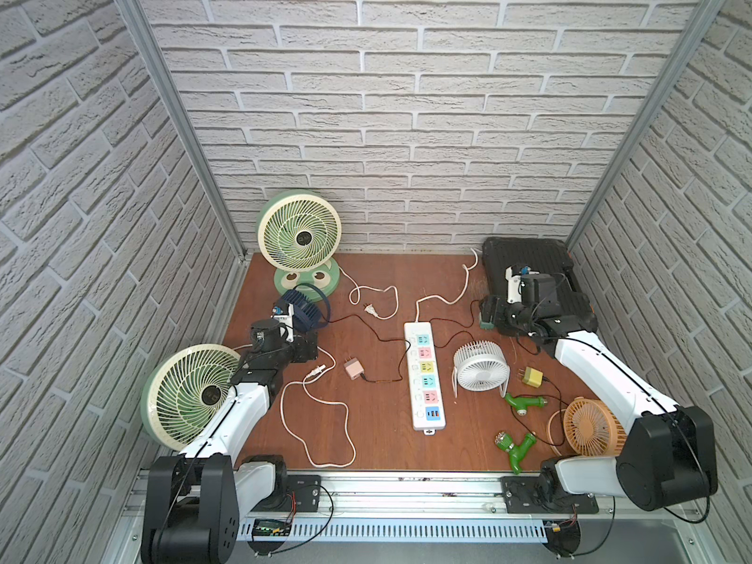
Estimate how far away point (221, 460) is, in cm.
43.1
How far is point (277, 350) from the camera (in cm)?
66.5
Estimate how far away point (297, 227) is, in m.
0.92
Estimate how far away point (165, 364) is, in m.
0.72
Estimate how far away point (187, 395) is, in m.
0.73
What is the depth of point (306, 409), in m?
0.88
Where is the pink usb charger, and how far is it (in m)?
(353, 366), 0.927 m
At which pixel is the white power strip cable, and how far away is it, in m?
(470, 268), 1.182 m
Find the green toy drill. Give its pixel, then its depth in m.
(501, 442), 0.801 m
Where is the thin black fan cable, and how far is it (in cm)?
(344, 318), 102.0 cm
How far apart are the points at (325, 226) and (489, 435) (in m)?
0.70
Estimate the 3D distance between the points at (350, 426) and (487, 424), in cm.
34.4
